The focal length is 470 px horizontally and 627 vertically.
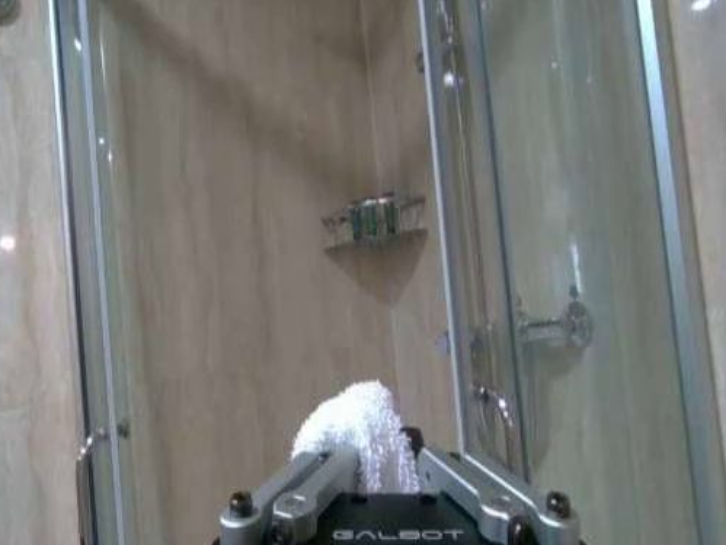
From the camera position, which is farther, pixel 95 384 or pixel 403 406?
pixel 403 406

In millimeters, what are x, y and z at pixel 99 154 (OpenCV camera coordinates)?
(-415, -139, 744)

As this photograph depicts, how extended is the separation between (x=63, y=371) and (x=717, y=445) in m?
1.273

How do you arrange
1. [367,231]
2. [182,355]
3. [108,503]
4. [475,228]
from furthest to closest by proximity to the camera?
[367,231] > [182,355] > [108,503] > [475,228]

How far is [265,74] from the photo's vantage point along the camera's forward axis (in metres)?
1.384

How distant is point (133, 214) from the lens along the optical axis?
117.2 centimetres

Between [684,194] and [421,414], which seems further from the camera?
[421,414]

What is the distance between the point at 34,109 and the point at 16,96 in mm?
39

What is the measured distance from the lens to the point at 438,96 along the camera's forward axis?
59.3 centimetres

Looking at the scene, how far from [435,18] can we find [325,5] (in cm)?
101.9

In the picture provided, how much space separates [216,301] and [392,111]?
0.672 metres

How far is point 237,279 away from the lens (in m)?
1.296

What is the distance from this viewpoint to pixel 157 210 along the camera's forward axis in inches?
47.48

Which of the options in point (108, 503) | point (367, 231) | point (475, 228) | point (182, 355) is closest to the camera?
point (475, 228)

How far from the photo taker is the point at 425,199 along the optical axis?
133.4 cm

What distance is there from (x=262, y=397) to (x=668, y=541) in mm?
940

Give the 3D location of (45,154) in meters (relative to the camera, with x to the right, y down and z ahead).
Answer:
(-0.739, -0.206, 1.097)

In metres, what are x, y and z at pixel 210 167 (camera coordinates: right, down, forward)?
(-0.413, -0.213, 1.283)

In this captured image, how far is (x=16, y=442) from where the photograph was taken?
3.340 feet

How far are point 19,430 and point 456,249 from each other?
1012 millimetres

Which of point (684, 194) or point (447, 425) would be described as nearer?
point (684, 194)

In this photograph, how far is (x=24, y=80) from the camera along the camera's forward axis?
1.091m

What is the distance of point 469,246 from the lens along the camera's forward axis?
0.589 metres
